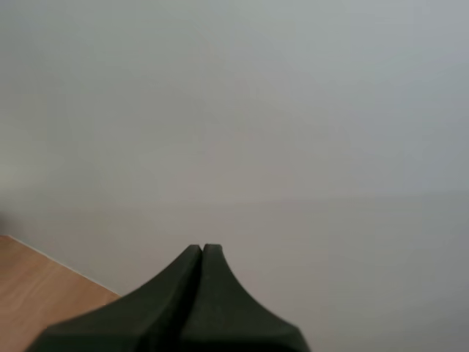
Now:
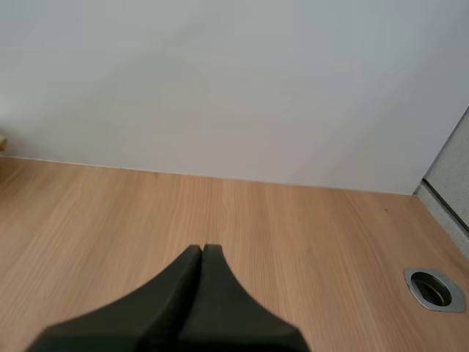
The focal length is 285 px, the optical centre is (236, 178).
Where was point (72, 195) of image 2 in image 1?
[13, 303]
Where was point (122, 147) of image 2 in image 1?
[91, 263]
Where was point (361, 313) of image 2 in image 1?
out of view
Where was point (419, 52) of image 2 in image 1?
[417, 324]
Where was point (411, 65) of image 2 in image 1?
[405, 329]
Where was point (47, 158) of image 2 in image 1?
[17, 238]
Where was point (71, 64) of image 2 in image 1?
[68, 187]
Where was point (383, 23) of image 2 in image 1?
[387, 288]
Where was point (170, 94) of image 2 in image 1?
[152, 248]
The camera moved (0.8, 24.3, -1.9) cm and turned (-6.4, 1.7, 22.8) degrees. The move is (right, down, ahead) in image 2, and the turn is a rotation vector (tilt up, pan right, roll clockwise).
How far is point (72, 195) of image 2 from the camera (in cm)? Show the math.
Same point in image 1: (13, 303)
Lens distortion: small
With the camera's turn undone = (13, 303) rotated by (6.4, -1.7, -22.8) degrees = (70, 343)
Disparity in y = 343 - 195 = 148 px
Pixels from centre = 343 - 178 = 165 px
Depth = (focal length * move down - pixels from centre * move ahead) / disparity = (285 * 24.3 - 165 * (-1.9)) / 148 = (6925.5 - (-313.5)) / 148 = 7239 / 148 = 48.9 cm
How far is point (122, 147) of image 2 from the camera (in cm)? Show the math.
Same point in image 1: (91, 263)
Lens distortion: small
With the camera's turn undone = (91, 263) rotated by (6.4, -1.7, -22.8) degrees = (123, 280)
Disparity in y = 280 - 147 = 133 px
Pixels from centre = 280 - 178 = 102 px
Depth = (focal length * move down - pixels from centre * move ahead) / disparity = (285 * 24.3 - 102 * (-1.9)) / 133 = (6925.5 - (-193.8)) / 133 = 7119.3 / 133 = 53.5 cm
